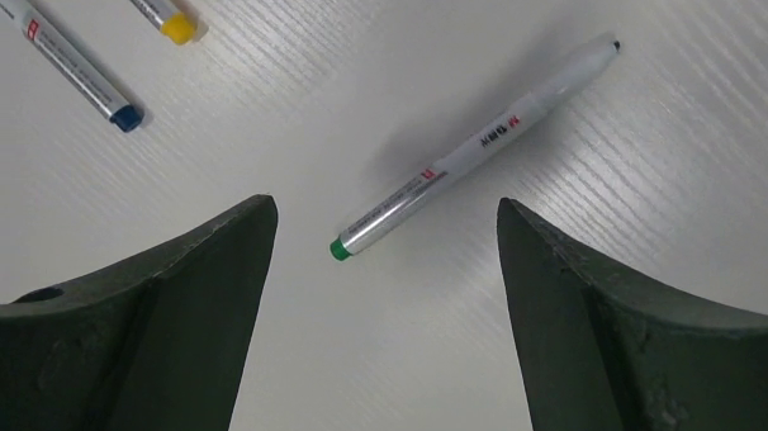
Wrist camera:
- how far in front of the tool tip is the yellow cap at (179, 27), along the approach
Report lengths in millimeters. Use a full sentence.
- The gripper's remaining advance to be level with the yellow cap at (179, 27) is 68 mm.
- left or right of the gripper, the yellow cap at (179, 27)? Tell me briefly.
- The yellow cap at (179, 27) lies to the gripper's left.
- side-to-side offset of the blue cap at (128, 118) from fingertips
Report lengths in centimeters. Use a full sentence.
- To line the gripper up with the blue cap at (128, 118), it needs to move 11.4 cm left.
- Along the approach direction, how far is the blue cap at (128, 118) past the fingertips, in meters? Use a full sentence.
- Moving straight along its axis, the tool tip reaches the level of the blue cap at (128, 118) after 0.055 m.
